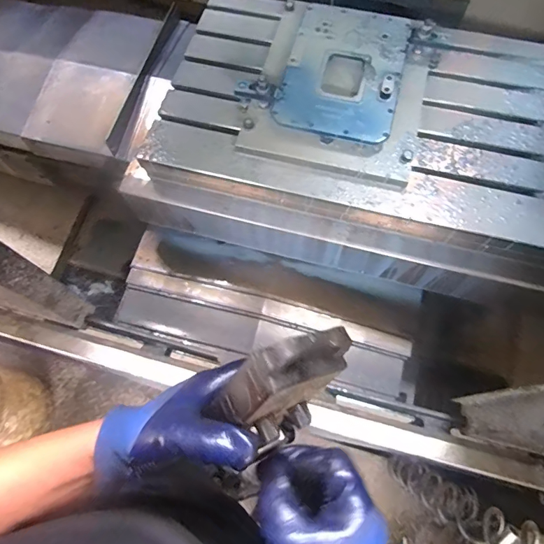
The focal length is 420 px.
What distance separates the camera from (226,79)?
1059 millimetres

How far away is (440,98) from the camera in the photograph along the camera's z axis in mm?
989

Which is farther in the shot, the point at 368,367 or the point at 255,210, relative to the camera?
the point at 368,367

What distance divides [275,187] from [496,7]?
1.169 metres

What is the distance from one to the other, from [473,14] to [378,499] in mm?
1644

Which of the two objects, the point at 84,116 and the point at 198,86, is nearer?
the point at 198,86

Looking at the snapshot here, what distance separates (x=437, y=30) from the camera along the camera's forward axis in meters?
0.966

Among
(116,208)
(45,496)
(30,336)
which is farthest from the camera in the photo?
(116,208)

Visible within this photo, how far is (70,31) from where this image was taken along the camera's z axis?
1.224m

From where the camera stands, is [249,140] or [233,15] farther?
[233,15]

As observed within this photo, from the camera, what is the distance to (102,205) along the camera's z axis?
155.2 centimetres

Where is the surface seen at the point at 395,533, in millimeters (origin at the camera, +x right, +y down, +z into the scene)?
(345, 731, 1221)

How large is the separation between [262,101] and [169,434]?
0.820 metres

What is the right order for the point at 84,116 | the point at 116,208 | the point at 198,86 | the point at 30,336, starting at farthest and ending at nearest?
the point at 116,208 → the point at 84,116 → the point at 198,86 → the point at 30,336

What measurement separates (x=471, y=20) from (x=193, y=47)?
1.056 meters

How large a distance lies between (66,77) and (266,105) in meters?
0.614

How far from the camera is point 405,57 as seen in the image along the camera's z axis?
979 mm

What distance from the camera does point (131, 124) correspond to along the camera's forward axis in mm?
1099

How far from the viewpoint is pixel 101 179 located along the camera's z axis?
149.8 cm

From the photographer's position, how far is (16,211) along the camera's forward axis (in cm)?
141.5

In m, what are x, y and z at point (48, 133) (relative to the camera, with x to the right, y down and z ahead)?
(-0.624, -0.386, 1.152)

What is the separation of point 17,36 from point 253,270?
38.99 inches

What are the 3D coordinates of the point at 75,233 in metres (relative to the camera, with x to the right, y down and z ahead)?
(-0.708, -0.141, 1.503)
